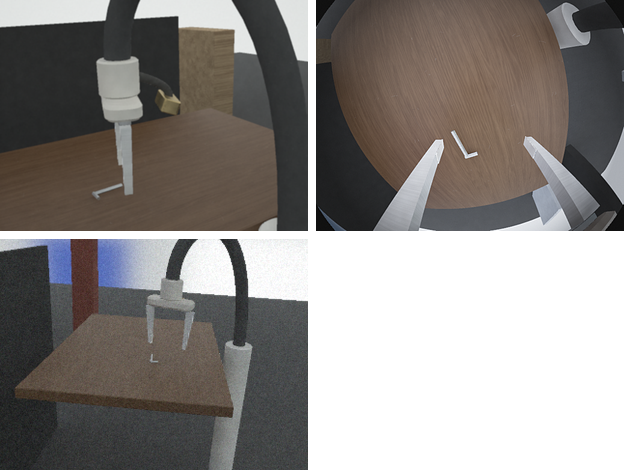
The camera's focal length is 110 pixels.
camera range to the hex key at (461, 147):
0.17 metres
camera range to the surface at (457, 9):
0.11 metres
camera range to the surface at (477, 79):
0.14 metres
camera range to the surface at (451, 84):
0.15 metres
